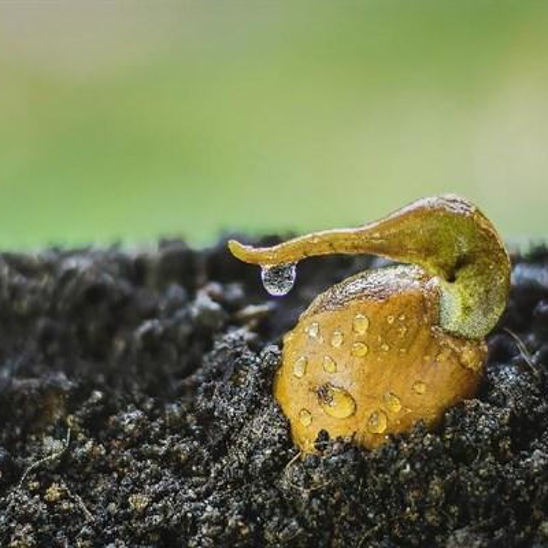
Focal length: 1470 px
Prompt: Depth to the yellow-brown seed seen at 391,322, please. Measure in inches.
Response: Around 4.3 in.

